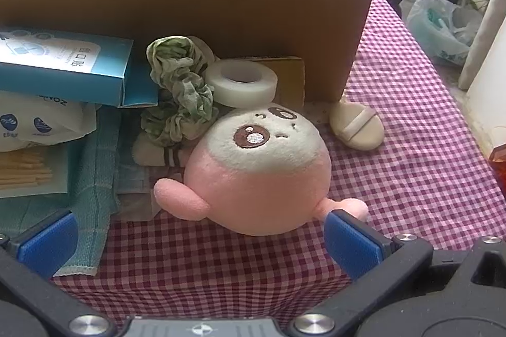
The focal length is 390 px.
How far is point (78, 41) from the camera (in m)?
0.25
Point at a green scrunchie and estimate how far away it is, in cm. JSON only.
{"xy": [179, 85], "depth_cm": 23.1}
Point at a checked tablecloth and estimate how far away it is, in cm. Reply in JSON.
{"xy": [411, 161], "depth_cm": 29.4}
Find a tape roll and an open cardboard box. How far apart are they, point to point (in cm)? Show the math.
Tape roll: at (244, 81), depth ≈ 25.6 cm
Open cardboard box: at (153, 12), depth ≈ 26.2 cm
Gap across the image ≈ 7.9 cm
Depth gap = 26.2 - 25.6 = 0.6 cm
Straight-line distance = sqrt(gap across the image^2 + depth gap^2) = sqrt(7.9^2 + 0.6^2) = 7.9 cm
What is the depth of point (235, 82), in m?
0.24
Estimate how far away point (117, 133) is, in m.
0.26
